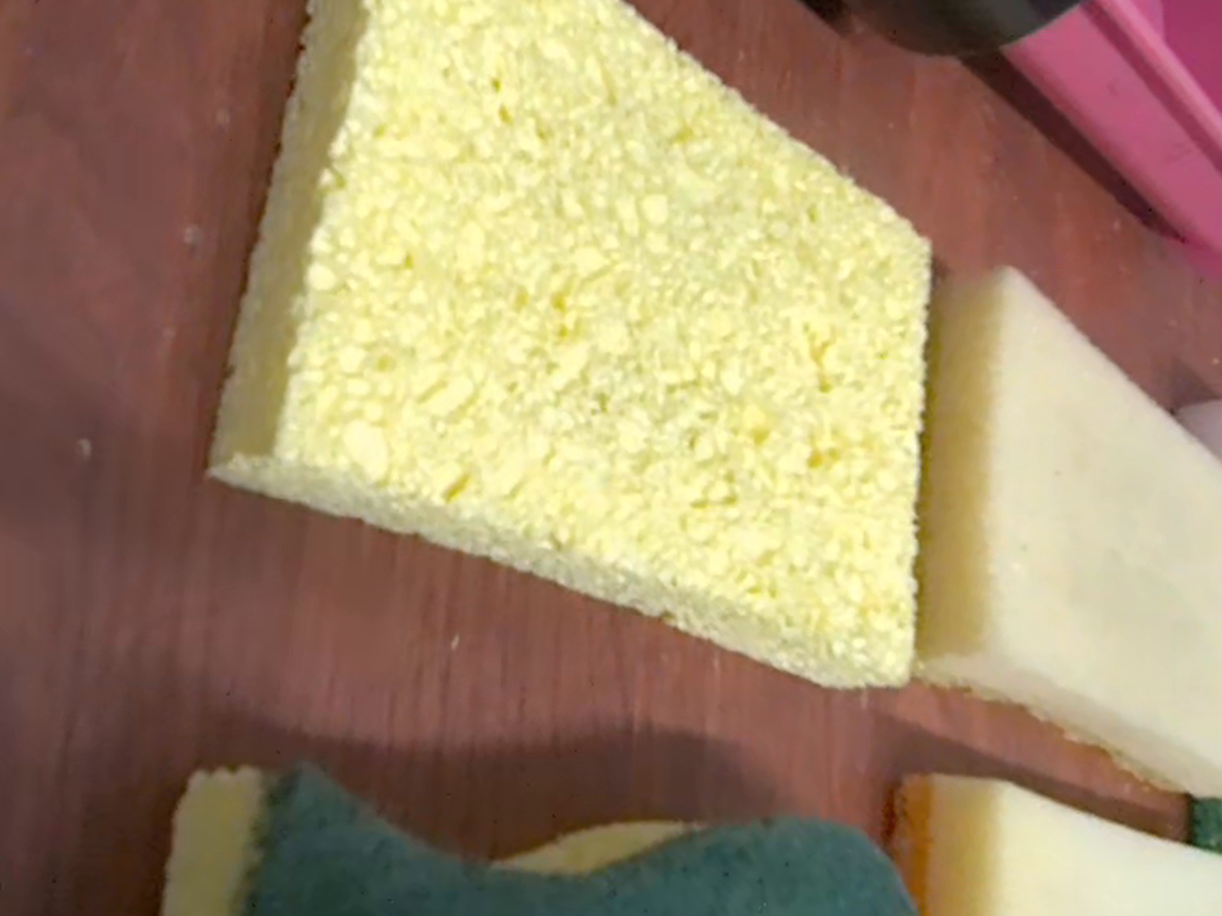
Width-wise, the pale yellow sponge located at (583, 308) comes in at seventy-six millimetres.
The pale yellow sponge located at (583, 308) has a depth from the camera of one hundred sixty millimetres.
